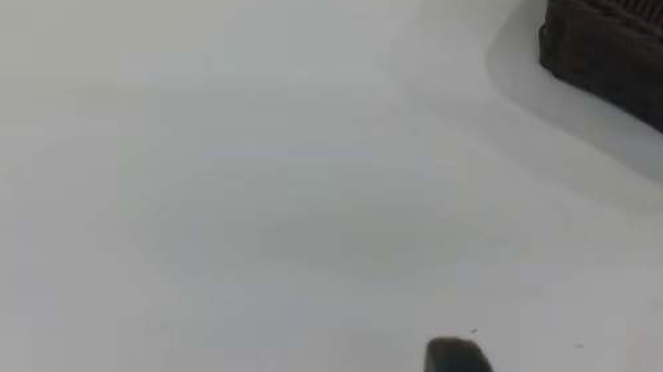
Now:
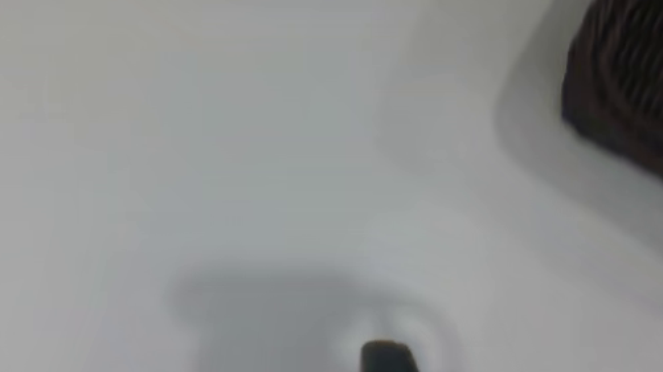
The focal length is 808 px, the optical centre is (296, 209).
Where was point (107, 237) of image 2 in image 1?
[157, 134]
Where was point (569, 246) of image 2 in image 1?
[547, 159]
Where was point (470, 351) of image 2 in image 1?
[460, 236]
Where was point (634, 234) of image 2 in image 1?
[602, 153]
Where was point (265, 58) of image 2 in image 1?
[300, 15]
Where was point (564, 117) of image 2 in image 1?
[542, 64]
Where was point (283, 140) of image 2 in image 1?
[310, 72]
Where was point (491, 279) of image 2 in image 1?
[479, 181]
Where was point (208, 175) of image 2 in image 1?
[246, 93]
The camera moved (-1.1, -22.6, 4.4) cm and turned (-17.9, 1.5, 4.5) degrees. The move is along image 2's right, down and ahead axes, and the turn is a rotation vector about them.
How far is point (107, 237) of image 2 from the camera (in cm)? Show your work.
In image 1: (157, 134)
Lens distortion: small
With the camera's turn undone = (157, 134) rotated by (17.9, -1.5, -4.5) degrees = (106, -125)
Disparity in y = -125 − 237 = -362 px
Pixels from centre = -125 − 209 = -334 px
Depth = (focal length × move down − pixels from centre × move ahead) / disparity = (808 × (-22.6) − (-334) × 4.4) / (-362) = (-18260.8 − (-1469.6)) / (-362) = -16791.2 / (-362) = 46.4 cm
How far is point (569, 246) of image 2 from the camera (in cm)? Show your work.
In image 1: (547, 159)
Lens distortion: small
With the camera's turn undone = (547, 159) rotated by (17.9, -1.5, -4.5) degrees = (527, -127)
Disparity in y = -127 − 246 = -373 px
Pixels from centre = -127 − 209 = -336 px
Depth = (focal length × move down − pixels from centre × move ahead) / disparity = (808 × (-22.6) − (-336) × 4.4) / (-373) = (-18260.8 − (-1478.4)) / (-373) = -16782.4 / (-373) = 45.0 cm
